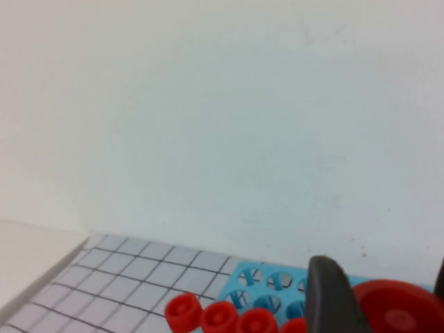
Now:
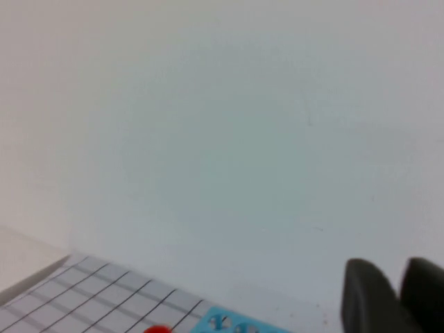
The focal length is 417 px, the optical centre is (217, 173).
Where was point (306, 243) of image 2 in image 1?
[327, 175]
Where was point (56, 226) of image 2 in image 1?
[68, 211]
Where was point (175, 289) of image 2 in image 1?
[200, 251]
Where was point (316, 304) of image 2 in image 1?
[351, 239]
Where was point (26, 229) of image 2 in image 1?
[41, 220]
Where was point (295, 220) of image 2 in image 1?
[311, 153]
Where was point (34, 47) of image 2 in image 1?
out of view
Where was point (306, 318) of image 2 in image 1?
[342, 255]
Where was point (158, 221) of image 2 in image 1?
[166, 185]
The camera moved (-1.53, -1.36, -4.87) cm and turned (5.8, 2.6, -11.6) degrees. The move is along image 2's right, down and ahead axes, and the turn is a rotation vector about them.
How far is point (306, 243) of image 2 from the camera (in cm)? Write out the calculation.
In image 1: (327, 175)
Lens distortion: small
Without the rotation = (327, 175) rotated by (-5.8, -2.6, 11.6) degrees = (301, 237)
Parallax in y = 237 - 243 = -6 px, too small to triangulate
Depth ≈ 45.0 cm
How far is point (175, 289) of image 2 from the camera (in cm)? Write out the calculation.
In image 1: (200, 251)
Lens distortion: small
Without the rotation = (200, 251) rotated by (-5.8, -2.6, 11.6) degrees = (160, 289)
Parallax in x = 160 - 175 = -15 px
Pixels from centre = 160 - 217 = -57 px
Depth = (focal length * move right - pixels from centre * move ahead) / parallax = (417 * (-1.53) - (-57) * (-4.87)) / (-15) = (-638.01 - 277.59) / (-15) = -915.6 / (-15) = 61.0 cm
